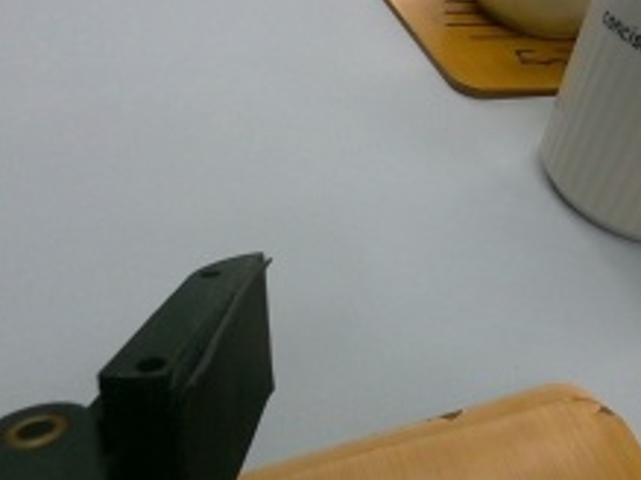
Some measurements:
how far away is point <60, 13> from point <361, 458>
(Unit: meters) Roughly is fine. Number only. 0.26
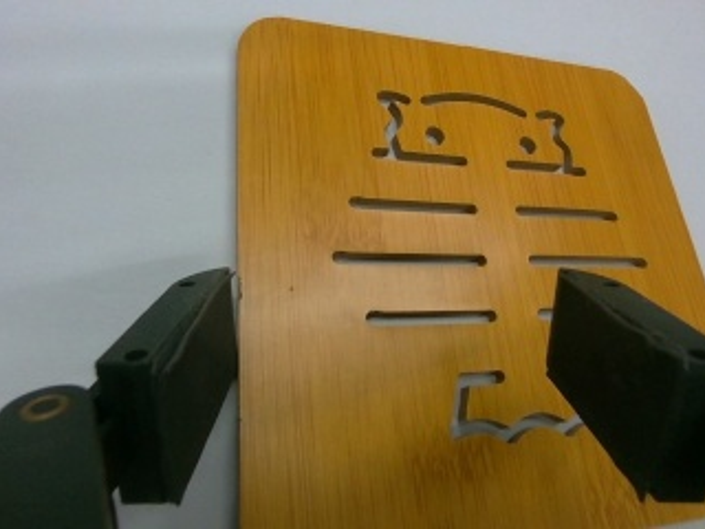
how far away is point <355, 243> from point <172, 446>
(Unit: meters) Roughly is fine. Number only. 0.06
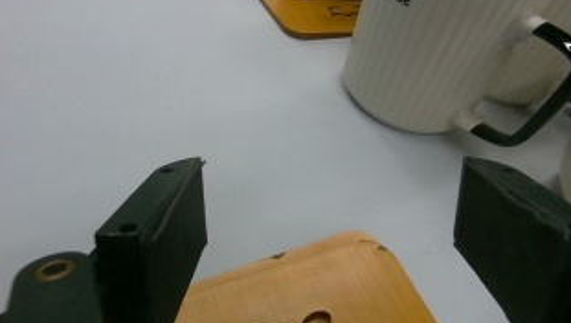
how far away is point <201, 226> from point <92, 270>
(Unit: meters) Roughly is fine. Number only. 0.03
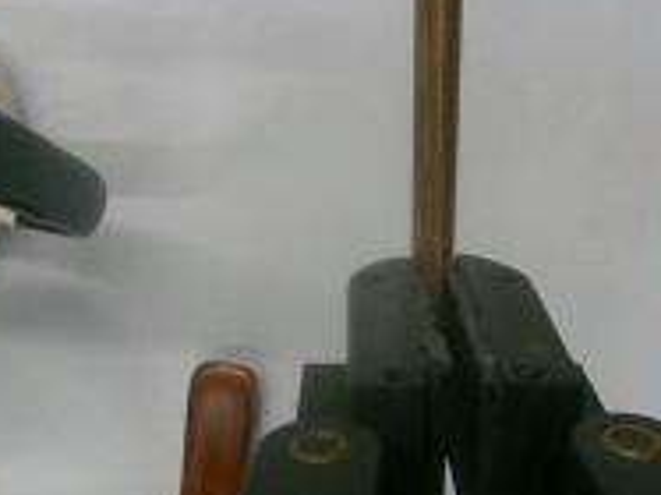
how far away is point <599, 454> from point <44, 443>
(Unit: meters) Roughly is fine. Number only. 0.15
